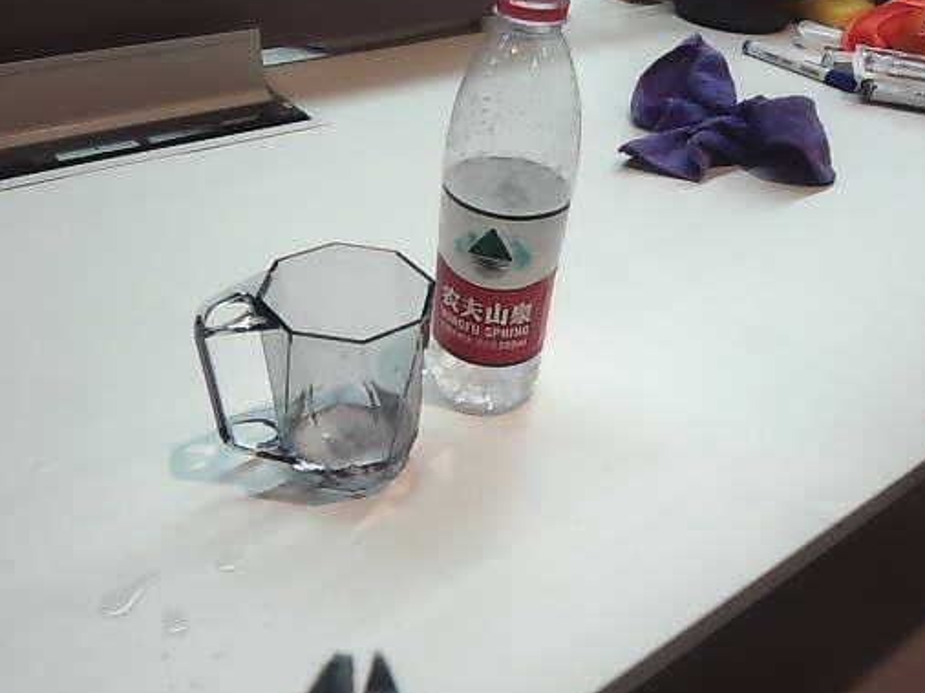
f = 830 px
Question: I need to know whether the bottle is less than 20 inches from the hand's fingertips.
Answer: yes

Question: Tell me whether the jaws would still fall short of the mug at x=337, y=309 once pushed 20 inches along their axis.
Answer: no

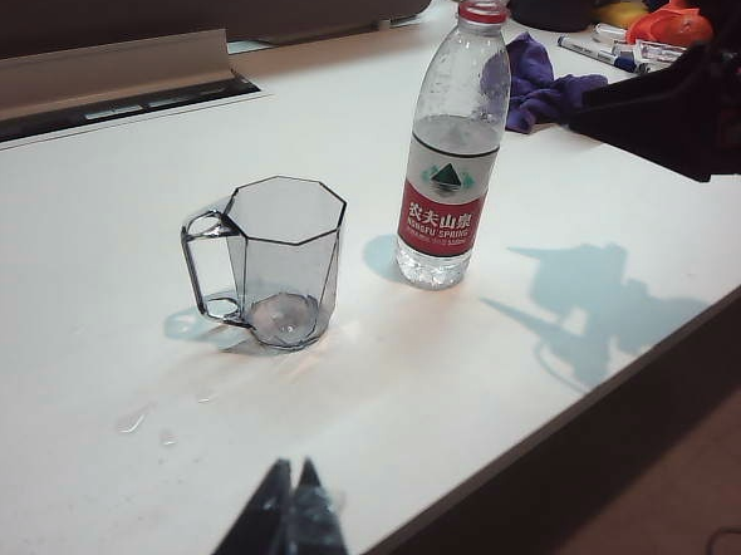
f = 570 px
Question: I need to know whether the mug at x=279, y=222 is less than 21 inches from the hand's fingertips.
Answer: yes

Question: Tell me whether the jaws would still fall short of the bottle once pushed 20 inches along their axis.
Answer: no

